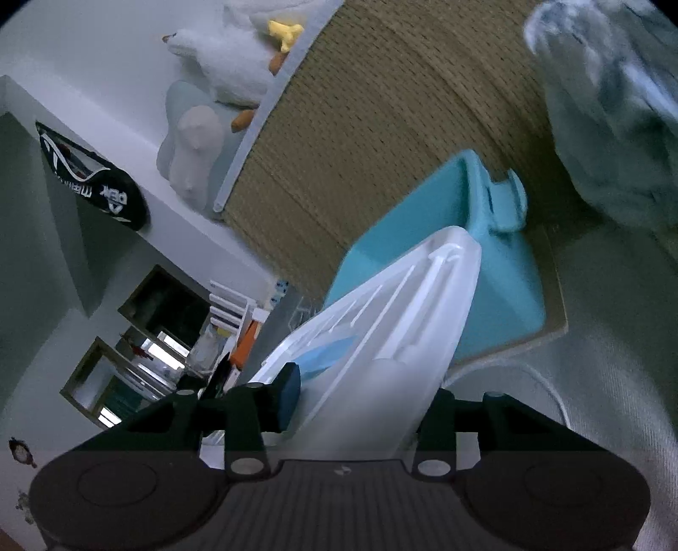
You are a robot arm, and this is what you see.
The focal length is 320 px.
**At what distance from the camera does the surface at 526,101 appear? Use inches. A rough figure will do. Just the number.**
11

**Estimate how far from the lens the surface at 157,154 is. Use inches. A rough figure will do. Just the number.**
30

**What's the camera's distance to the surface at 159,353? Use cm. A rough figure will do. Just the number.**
347

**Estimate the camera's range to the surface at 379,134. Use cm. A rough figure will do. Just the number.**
41

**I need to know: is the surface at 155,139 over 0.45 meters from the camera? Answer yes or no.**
Yes.

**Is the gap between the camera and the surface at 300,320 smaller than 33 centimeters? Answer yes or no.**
No.

